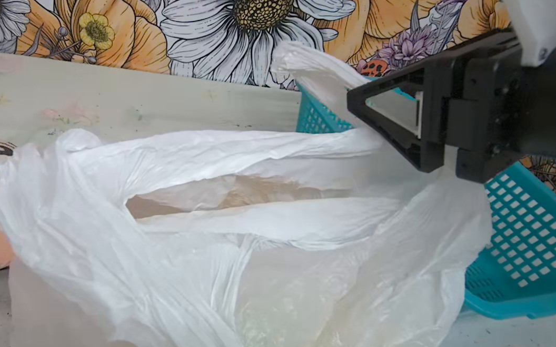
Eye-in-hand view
How far is the spot at 106,171 from where the picture was taken? [centimetres] Answer in a sentence.
It's about 17.6 centimetres away.
How far is the teal basket at pixel 549,256 away from the spot at 465,128? [centimetres] Answer in a sentence.
I get 38.9 centimetres.
How far does the spot at 334,140 lie from the point of view of this shot? [centimetres] Tell me briefly.
About 27.1 centimetres.
Who's farther from the camera here, the spot at 393,198 or the teal basket at pixel 549,256? Answer in a sentence.
The teal basket at pixel 549,256 sits farther back.
What is the Euclidean distance between the spot at 106,171 and the spot at 552,149? [centimetres] Answer in a sentence.
My estimate is 23.4 centimetres.
